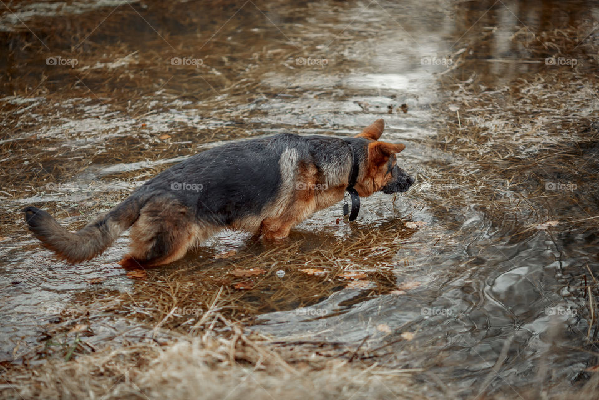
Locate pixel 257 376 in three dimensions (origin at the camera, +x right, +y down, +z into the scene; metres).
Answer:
(-0.31, 1.31, 3.77)

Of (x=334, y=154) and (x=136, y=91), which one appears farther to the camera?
(x=136, y=91)

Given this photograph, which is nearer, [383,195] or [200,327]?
[200,327]

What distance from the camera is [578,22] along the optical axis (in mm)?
12734

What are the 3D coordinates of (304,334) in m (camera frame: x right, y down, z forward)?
(0.05, 1.18, 4.46)

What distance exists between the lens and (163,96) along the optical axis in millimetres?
10055

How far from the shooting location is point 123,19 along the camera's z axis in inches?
556

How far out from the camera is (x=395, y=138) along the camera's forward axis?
825 cm

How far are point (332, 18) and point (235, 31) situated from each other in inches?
110

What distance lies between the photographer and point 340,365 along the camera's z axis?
4.01 metres

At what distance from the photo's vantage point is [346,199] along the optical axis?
7172mm

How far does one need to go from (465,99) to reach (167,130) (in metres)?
5.49

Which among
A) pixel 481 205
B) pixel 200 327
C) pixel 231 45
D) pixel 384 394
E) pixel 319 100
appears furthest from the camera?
pixel 231 45

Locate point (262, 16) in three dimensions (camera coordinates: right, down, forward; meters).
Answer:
(-1.06, -5.21, 14.44)

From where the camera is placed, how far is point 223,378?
12.2 ft

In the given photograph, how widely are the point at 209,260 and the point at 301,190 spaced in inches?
52.4

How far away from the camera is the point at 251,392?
141 inches

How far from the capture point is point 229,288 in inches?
206

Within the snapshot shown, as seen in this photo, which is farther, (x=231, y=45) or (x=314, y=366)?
(x=231, y=45)

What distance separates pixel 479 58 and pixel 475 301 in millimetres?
7923

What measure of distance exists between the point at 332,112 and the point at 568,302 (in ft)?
17.9

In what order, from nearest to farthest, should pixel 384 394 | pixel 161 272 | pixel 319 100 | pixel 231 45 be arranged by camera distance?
pixel 384 394, pixel 161 272, pixel 319 100, pixel 231 45

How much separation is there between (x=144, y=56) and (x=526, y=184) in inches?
356
